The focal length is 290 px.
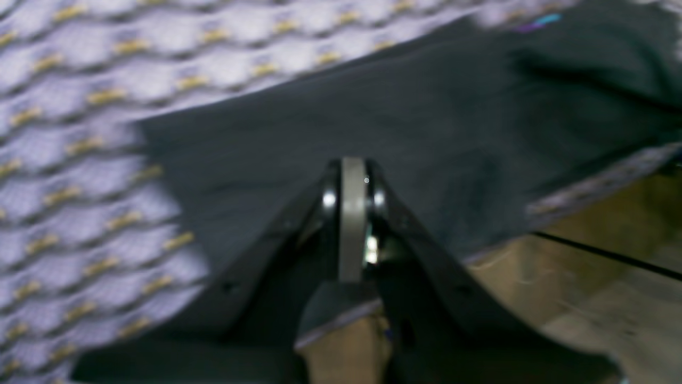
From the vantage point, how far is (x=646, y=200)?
153.5 cm

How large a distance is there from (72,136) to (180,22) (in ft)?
0.251

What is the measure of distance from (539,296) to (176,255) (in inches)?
60.17

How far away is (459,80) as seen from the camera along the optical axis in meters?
0.184

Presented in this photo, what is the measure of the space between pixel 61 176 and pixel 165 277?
0.232 feet

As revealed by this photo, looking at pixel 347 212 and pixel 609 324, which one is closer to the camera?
pixel 347 212

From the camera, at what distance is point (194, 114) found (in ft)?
0.452

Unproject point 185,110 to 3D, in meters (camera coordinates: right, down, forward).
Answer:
(-0.076, -0.040, 0.137)

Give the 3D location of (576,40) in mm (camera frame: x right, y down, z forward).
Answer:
(171, -115, 212)

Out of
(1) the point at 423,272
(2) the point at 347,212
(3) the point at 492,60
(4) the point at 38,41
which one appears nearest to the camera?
(1) the point at 423,272

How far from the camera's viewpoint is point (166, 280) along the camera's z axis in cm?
16.4

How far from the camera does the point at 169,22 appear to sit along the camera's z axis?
0.142m

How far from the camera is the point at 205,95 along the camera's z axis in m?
0.153

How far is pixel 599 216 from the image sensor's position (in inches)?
55.69

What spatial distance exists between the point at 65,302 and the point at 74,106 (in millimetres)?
101

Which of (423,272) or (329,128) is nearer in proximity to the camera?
(423,272)

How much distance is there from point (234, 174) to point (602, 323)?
181.8 centimetres

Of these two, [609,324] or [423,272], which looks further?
[609,324]

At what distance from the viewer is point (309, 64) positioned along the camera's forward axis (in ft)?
0.556

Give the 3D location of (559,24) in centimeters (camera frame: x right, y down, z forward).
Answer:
(15.6, -12.5, 21.0)

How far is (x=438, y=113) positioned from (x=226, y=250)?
0.150 meters

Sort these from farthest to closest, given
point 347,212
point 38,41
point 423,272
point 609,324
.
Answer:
point 609,324
point 38,41
point 347,212
point 423,272

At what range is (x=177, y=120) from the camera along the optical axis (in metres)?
0.136
